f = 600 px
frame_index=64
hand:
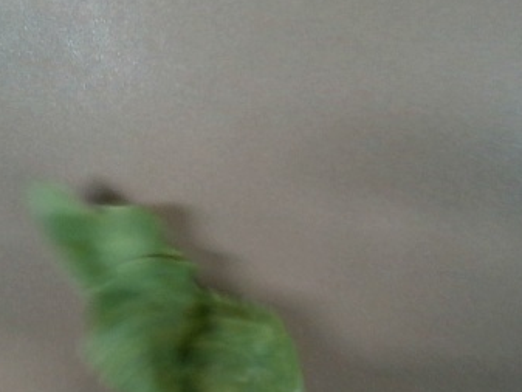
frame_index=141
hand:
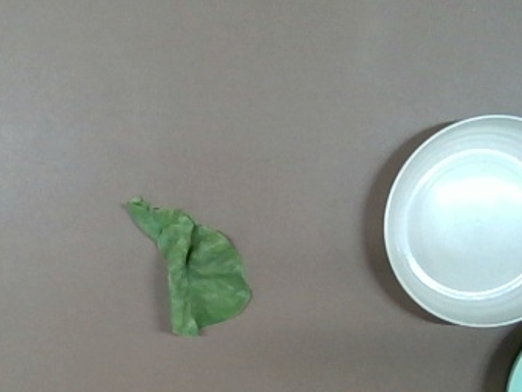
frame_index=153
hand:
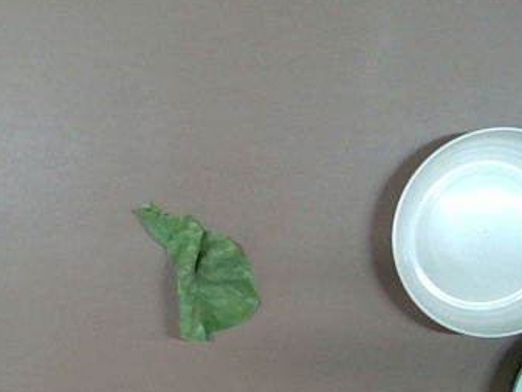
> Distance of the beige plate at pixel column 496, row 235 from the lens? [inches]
Looks like 24.5 inches.
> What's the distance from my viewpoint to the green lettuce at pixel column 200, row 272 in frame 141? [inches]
Close to 22.4 inches.
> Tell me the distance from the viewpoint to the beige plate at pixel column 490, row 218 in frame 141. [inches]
I'd estimate 24.2 inches.
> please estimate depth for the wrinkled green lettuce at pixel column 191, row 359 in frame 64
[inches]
8.6 inches.
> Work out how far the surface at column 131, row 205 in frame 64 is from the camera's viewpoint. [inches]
About 9.5 inches from the camera.
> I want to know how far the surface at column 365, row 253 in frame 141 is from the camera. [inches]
Depth: 23.8 inches.
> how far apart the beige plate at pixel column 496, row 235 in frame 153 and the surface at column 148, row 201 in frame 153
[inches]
Roughly 13.4 inches in a straight line.
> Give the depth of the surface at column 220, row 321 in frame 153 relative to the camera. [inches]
That's 22.8 inches.
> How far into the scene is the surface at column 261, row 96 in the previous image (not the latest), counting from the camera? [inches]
Around 23.2 inches.
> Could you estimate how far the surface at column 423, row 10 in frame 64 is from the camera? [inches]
Somewhere near 9.0 inches.
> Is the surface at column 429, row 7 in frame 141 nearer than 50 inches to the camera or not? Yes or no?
Yes
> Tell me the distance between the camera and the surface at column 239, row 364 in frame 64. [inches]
Roughly 8.7 inches.
